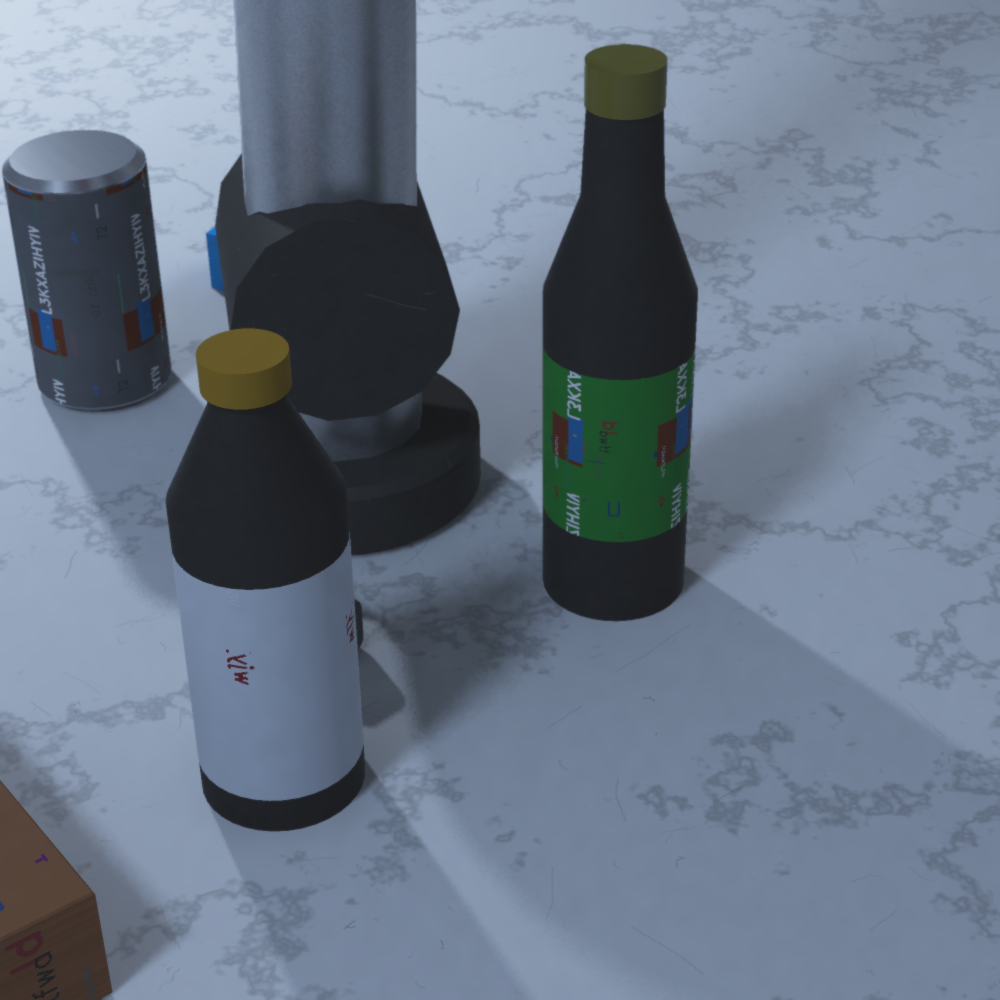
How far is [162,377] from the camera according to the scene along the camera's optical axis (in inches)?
37.88

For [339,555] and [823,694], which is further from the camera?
[823,694]

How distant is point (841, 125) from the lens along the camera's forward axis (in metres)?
1.232

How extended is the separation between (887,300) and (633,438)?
1.077 ft

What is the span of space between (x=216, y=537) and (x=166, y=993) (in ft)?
0.496

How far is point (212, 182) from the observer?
117.2 centimetres

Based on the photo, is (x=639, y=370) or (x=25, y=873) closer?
(x=25, y=873)

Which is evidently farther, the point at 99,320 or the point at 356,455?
the point at 99,320

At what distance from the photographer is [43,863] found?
63.0 centimetres

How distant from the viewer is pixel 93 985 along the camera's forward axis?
0.637m

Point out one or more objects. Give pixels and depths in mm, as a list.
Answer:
- can (88, 268): 906 mm

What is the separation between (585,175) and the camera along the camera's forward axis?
0.724 metres

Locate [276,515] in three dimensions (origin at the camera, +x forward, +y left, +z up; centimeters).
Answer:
(63.8, 7.3, -0.5)

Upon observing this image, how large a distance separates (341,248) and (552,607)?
172mm

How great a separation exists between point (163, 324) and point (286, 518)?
342 millimetres

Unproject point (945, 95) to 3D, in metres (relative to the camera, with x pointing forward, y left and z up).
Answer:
(1.270, -0.289, 0.262)

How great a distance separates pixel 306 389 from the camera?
0.809m

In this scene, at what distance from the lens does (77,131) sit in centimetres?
93.1
